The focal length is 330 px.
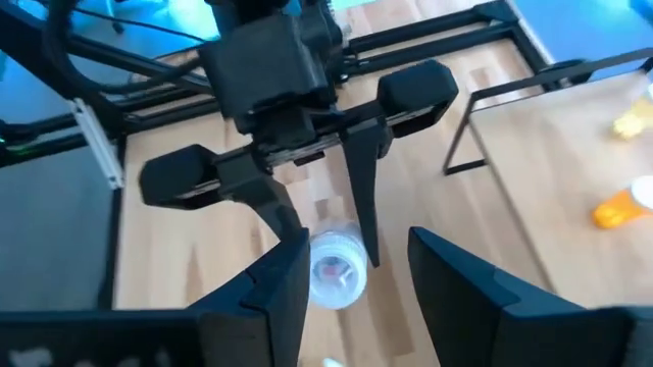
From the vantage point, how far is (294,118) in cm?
18.7

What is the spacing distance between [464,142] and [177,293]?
489 millimetres

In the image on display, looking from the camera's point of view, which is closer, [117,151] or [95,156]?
[95,156]

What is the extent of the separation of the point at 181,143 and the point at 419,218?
43.1cm

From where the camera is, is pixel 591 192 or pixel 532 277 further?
pixel 532 277

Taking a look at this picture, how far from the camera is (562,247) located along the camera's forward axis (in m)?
0.297

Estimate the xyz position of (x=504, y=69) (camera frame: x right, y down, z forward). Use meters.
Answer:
(0.298, -0.198, 0.568)

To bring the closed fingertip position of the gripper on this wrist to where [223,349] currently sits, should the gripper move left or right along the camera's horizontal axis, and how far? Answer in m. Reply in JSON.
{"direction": "left", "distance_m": 0.024}

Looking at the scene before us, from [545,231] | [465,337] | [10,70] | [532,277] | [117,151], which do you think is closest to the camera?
[465,337]

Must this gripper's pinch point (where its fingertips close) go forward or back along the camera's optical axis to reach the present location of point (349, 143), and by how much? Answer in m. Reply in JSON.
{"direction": "forward", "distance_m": 0.086}

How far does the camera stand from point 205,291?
467 millimetres

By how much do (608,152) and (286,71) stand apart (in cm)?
35.2

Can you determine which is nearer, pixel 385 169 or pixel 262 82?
pixel 262 82

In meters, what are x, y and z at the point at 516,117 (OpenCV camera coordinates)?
(0.203, -0.073, 0.361)

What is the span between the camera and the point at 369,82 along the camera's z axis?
0.592 metres

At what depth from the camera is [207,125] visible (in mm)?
598

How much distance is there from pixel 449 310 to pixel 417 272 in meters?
0.019

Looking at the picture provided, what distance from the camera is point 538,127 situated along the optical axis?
0.353 metres

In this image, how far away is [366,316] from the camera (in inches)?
16.92

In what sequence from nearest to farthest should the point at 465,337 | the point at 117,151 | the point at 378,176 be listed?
the point at 465,337
the point at 378,176
the point at 117,151

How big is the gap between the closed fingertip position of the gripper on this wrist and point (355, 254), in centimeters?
5.4

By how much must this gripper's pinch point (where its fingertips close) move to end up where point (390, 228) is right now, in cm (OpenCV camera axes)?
(7.2, 4.7, 36.6)

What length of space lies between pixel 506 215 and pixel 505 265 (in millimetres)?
72

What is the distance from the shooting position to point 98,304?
475 mm

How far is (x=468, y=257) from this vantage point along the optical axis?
0.081 m

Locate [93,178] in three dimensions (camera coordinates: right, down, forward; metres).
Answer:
(-0.422, -0.008, 0.574)

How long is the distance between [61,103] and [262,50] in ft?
2.180
